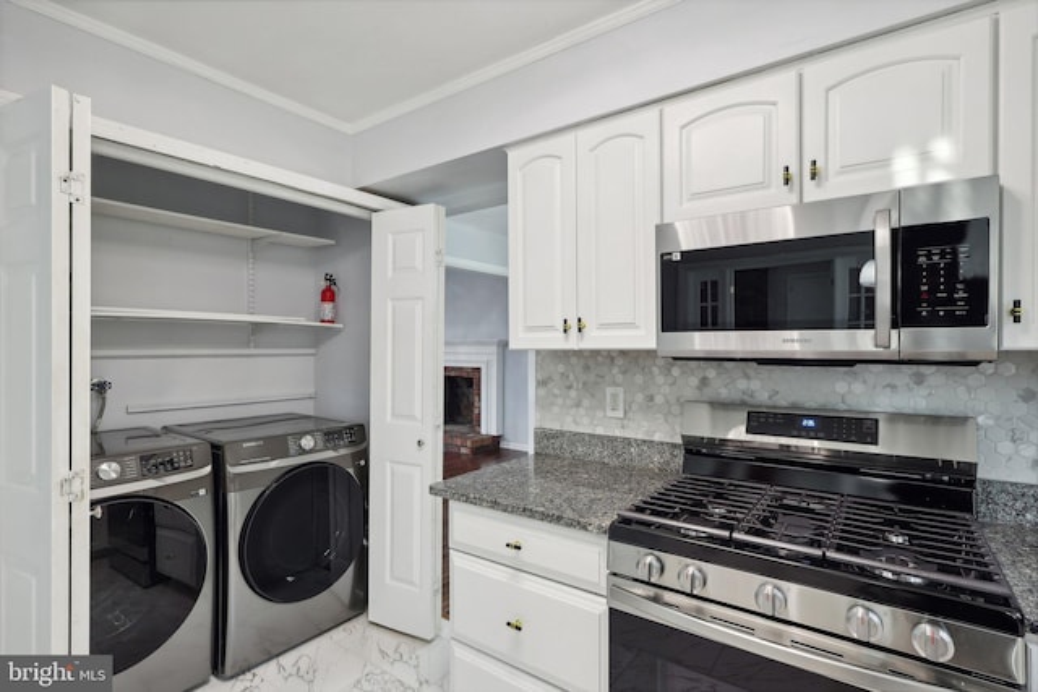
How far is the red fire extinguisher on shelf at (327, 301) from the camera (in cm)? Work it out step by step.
Edge pixels: (328, 273), (327, 323)
Real span ≈ 28.0 cm
Apparent span = sqrt((328 - 327)^2 + (323 - 273)^2) = 50 px
Focal length ≈ 530 px
Distance = focal length * real span / apparent span = 530 * 28.0 / 50 = 296.8 cm
